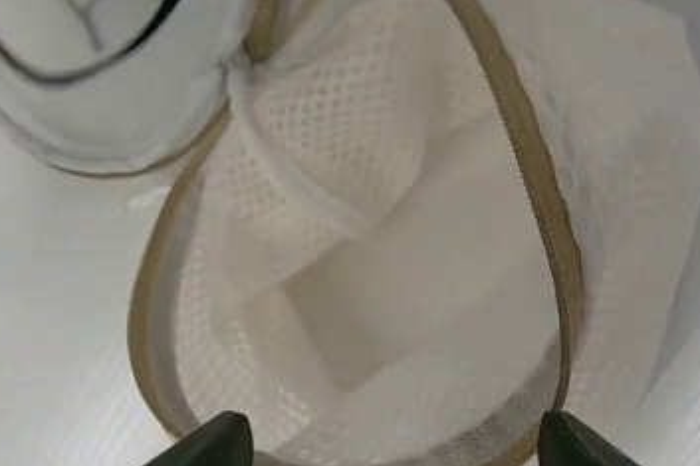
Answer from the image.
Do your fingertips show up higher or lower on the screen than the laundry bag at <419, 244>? Lower.
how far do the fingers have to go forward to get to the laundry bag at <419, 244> About 4.4 inches.
